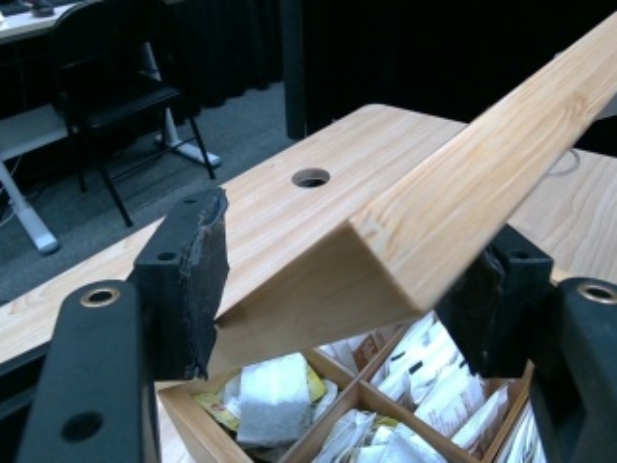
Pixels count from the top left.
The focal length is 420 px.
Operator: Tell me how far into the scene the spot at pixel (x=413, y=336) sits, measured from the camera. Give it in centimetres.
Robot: Looks like 24.1 cm.
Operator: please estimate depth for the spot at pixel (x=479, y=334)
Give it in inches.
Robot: Roughly 3.4 in from the viewpoint.
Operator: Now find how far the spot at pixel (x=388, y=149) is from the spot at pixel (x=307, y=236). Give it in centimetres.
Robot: Approximately 21.5 cm.
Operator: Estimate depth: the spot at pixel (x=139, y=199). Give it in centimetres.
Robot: Roughly 182.0 cm from the viewpoint.
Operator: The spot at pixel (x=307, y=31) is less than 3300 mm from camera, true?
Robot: yep
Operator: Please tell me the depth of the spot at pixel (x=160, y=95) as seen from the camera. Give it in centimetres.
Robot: The spot at pixel (x=160, y=95) sits about 162.2 cm away.
